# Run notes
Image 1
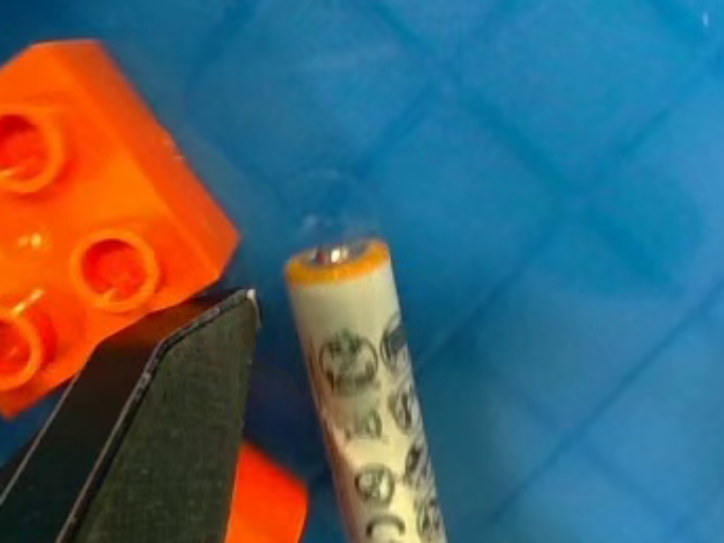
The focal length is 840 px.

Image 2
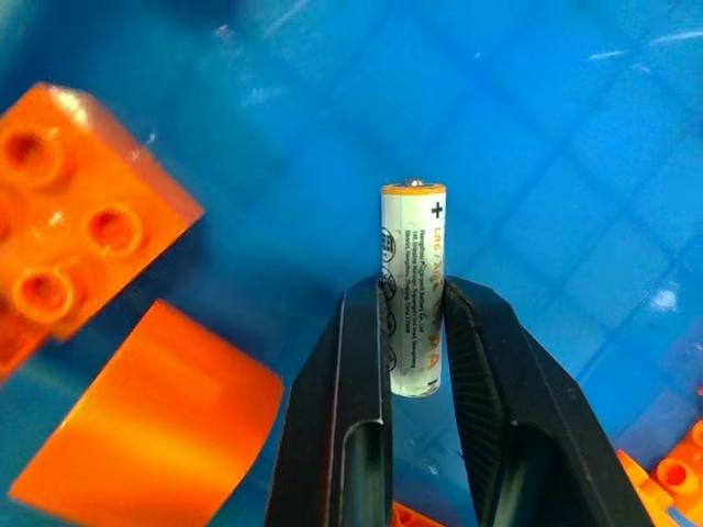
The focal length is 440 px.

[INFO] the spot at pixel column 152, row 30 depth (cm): 8
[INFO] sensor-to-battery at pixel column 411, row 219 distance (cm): 9
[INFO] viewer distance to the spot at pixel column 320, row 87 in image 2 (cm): 9
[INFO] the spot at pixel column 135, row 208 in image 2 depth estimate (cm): 7
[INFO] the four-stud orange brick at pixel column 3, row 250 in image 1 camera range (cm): 9
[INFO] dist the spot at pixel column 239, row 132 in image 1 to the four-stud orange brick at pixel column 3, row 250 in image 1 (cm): 3
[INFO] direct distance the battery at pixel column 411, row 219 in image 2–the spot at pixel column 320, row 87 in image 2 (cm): 4
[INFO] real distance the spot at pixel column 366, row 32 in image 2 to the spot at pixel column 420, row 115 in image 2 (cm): 2
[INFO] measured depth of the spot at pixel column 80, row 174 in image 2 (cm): 7
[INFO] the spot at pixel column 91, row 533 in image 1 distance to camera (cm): 6
